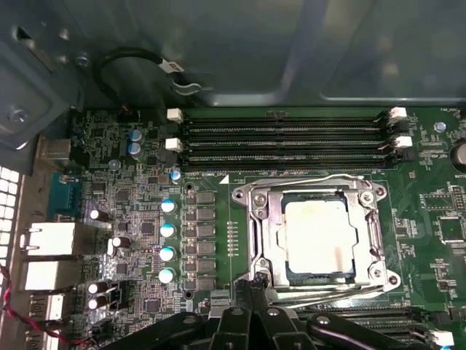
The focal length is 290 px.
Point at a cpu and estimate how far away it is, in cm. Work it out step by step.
Position in the image: (320, 236)
Opposite edges: (278, 238), (356, 235)
Size in the image = sqrt((356 - 278)**2 + (238 - 235)**2) = 78 px
Physical size ~ 4.9 cm
Distance from the camera = focal length * physical size / size in the image = 290 * 4.9 / 78 = 18.2 cm
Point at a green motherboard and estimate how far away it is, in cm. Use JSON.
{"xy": [146, 219], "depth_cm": 18.3}
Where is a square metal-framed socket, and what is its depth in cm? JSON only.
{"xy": [378, 241], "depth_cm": 17.9}
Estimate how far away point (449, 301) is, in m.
0.177
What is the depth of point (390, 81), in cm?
18.1
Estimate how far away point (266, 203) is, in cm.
18.5
